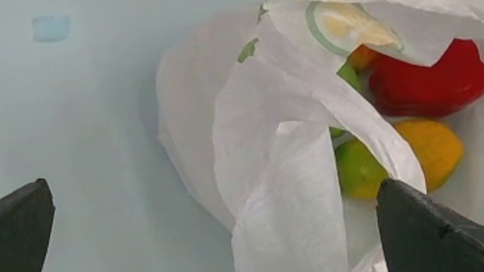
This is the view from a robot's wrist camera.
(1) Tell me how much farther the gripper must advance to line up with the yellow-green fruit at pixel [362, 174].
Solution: 174 millimetres
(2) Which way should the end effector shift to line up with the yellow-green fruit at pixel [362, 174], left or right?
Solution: Right
